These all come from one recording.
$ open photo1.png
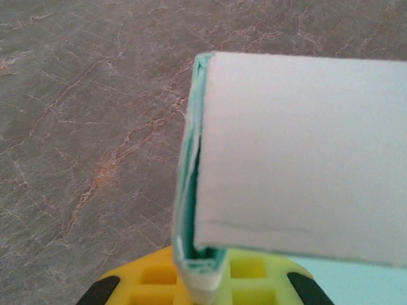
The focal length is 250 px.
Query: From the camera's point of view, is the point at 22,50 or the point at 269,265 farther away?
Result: The point at 22,50 is deeper.
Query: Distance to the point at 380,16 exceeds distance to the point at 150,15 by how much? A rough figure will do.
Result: The point at 380,16 is farther by 58 mm.
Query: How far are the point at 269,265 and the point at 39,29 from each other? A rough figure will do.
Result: Close to 214 mm.
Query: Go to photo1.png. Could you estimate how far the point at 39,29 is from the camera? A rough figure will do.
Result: Roughly 180 mm from the viewpoint.
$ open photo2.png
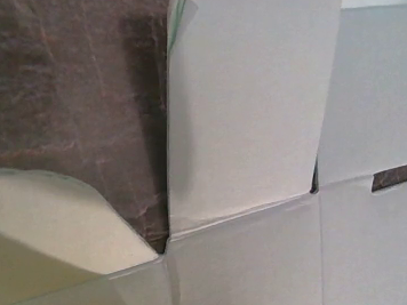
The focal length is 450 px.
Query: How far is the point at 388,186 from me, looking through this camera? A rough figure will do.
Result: 115 mm from the camera.
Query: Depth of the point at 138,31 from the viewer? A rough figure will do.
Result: 82 mm or so.
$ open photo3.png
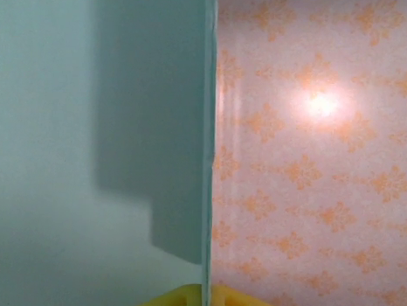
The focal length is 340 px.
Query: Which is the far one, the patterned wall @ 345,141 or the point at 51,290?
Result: I'd go with the patterned wall @ 345,141.
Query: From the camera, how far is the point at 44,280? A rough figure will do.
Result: It's 144 mm away.
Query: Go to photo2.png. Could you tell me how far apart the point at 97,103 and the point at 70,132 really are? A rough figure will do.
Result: They're about 7 mm apart.
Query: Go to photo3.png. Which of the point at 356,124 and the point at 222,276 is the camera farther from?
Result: It's the point at 222,276.
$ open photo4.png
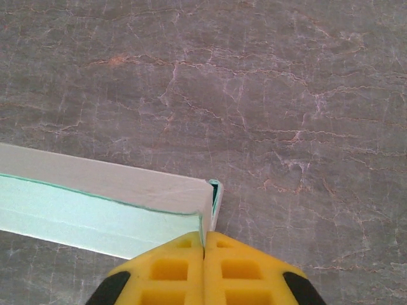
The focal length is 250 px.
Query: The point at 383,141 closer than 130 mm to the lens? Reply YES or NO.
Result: NO.
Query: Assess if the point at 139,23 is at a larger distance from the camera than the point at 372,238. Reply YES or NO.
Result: YES.
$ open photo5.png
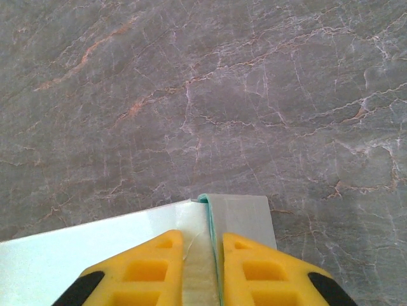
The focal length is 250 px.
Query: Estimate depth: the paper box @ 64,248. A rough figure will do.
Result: 119 mm, roughly.
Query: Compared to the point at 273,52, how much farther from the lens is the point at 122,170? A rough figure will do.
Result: by 48 mm
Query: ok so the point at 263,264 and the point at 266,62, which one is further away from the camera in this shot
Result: The point at 266,62, I'd say.
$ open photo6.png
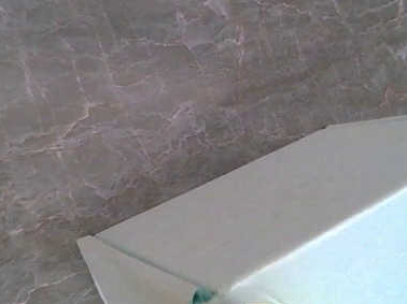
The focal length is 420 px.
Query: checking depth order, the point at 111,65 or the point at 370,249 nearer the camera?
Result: Should be the point at 370,249.
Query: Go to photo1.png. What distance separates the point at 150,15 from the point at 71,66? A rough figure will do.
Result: Around 83 mm.
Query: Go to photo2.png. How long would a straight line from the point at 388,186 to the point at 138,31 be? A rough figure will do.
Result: Approximately 74 mm.
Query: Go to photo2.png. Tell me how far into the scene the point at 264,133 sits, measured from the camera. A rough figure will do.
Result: It's about 90 mm away.
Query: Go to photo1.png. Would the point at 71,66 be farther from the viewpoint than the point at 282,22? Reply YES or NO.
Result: NO.
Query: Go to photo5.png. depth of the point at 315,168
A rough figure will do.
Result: Around 170 mm.
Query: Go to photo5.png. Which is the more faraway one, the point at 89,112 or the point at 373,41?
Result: The point at 89,112 is the farther one.
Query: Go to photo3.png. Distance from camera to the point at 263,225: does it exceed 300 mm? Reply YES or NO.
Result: YES.
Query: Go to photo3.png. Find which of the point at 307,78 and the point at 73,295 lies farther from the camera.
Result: It would be the point at 307,78.
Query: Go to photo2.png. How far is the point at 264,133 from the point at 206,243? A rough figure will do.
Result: 26 mm or so.
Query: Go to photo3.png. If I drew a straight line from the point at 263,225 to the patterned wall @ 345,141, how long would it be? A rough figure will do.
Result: About 195 mm apart.
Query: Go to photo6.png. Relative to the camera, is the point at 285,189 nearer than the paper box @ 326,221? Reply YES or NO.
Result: NO.
